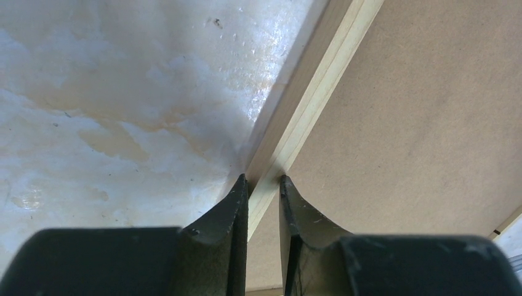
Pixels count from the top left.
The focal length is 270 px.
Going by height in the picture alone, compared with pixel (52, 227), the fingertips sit higher.
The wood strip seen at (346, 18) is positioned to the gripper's right.
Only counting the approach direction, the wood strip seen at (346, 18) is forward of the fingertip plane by 33 mm.
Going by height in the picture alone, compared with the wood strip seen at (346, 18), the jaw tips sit lower.
